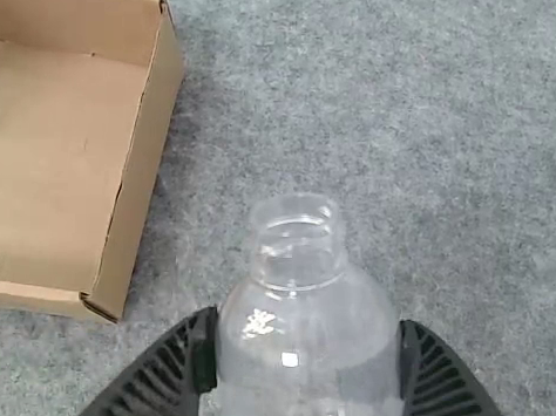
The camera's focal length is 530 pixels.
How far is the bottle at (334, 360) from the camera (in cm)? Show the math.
Actual size ≈ 4.5 cm
Opposite edges: (219, 364), (397, 358)
Size in the image = √((397 − 219)² + (364 − 358)²) = 178 px
Distance = focal length × actual size ÷ size in the image = 530 × 4.5 ÷ 178 = 13.4 cm
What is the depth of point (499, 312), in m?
0.28
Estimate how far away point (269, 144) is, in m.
0.30
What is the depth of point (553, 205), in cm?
30.0
